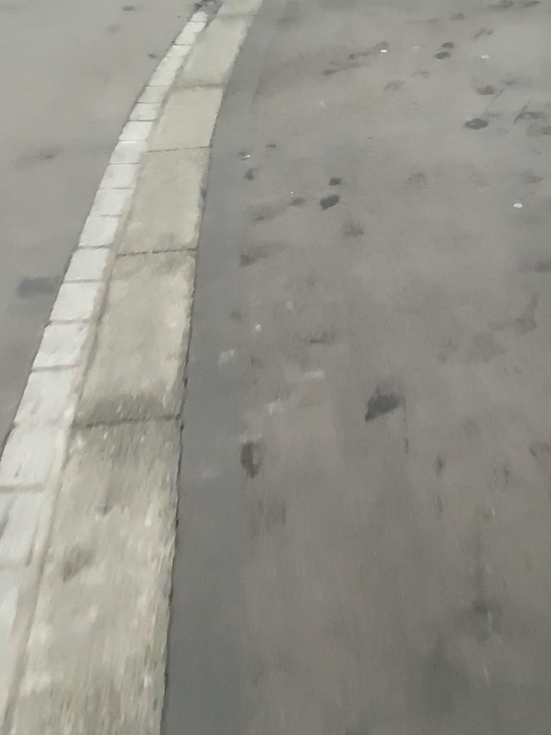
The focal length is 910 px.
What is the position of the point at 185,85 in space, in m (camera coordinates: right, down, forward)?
(-0.40, -1.26, 3.99)

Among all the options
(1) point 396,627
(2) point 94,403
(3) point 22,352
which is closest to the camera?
(1) point 396,627

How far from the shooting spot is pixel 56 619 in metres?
1.67

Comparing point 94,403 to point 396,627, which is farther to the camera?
point 94,403

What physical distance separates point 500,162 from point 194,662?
2200 mm

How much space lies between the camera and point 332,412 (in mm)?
2085

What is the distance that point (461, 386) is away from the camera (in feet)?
7.00

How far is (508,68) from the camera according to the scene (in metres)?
3.98

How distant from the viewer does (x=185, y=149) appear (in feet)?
11.1

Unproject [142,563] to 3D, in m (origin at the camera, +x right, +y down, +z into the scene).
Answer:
(-0.25, 0.37, 1.75)

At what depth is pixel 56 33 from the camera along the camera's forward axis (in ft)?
15.5

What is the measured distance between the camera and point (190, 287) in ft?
8.37

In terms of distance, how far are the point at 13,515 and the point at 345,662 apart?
2.53 ft

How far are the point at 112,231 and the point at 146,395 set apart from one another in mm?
923

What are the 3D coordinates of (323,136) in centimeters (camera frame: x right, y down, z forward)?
(18, -88, 341)

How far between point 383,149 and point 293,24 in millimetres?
1714

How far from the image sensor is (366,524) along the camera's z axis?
5.91 ft

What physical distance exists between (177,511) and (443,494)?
54 cm

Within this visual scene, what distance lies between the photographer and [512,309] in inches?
93.9

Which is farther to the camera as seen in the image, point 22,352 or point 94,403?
point 22,352

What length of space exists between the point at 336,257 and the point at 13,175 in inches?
53.8

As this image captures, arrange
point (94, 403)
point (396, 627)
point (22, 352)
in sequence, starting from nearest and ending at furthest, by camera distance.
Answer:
point (396, 627), point (94, 403), point (22, 352)
